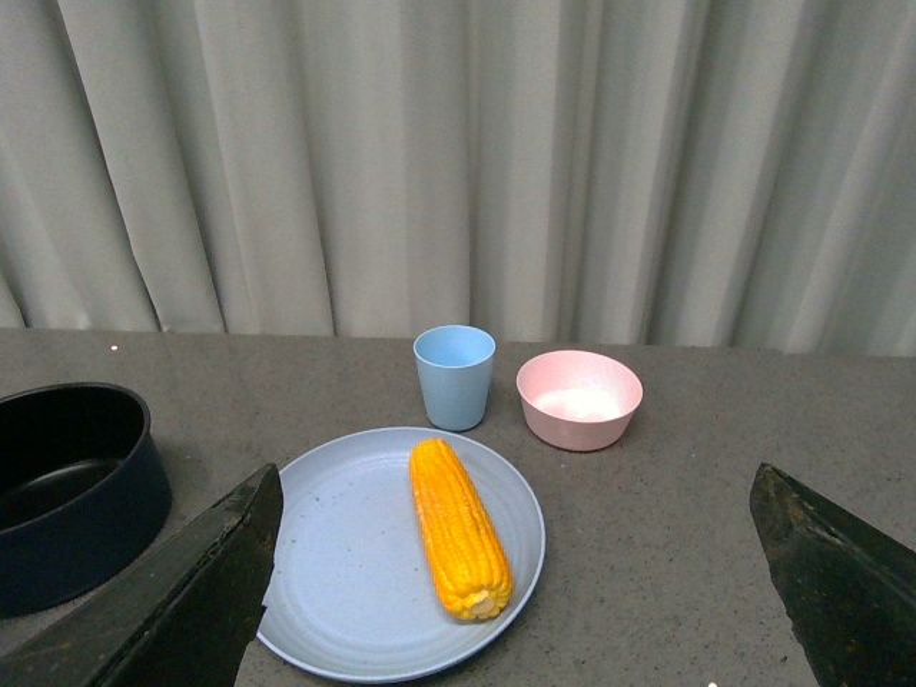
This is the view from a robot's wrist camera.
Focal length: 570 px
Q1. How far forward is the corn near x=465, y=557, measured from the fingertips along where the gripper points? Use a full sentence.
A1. Along the tool axis, the corn near x=465, y=557 sits beyond the tool tip by 17.6 cm.

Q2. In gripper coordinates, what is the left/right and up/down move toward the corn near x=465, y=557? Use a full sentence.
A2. The in-plane displacement from the gripper axis to the corn near x=465, y=557 amounts to 0.4 cm left and 23.1 cm down.

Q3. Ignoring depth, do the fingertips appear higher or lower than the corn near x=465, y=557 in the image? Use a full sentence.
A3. In the image, the fingertips appear higher than the corn near x=465, y=557.

